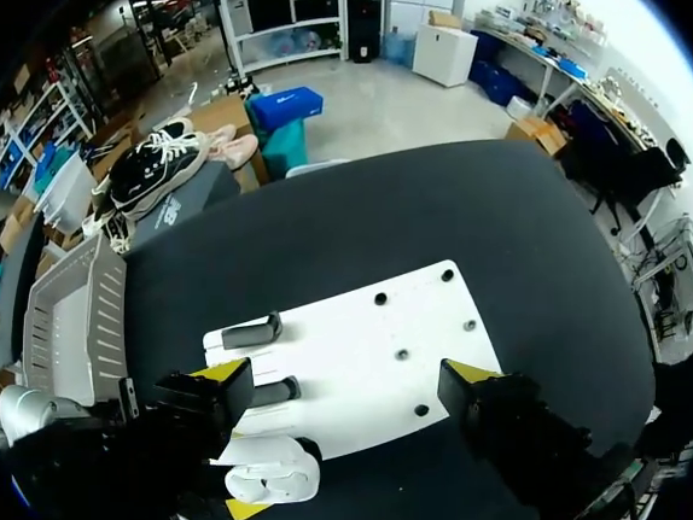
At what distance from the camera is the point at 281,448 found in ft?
0.295

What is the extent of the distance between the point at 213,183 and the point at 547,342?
708 mm

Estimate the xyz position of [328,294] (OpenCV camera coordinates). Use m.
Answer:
(-0.019, 0.038, 0.272)

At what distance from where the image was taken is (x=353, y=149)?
1487mm

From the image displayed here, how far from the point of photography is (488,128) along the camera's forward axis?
1666 millimetres

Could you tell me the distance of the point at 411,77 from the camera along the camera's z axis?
2.045 metres

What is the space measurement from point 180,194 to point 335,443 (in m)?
0.614

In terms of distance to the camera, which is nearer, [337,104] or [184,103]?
[337,104]

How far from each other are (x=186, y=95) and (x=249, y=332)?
3356 mm

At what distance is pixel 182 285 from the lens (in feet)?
0.925

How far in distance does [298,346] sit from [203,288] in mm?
145

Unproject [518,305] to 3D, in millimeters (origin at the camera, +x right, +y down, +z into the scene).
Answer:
(211, 54, 257)

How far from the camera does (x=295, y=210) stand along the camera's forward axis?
1.065 ft

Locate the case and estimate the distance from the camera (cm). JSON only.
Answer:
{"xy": [272, 473], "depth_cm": 8.7}

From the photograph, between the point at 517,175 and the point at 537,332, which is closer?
the point at 537,332

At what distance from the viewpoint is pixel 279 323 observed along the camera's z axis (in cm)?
21.5

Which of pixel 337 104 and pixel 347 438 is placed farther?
pixel 337 104

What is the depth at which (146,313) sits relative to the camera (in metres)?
0.265
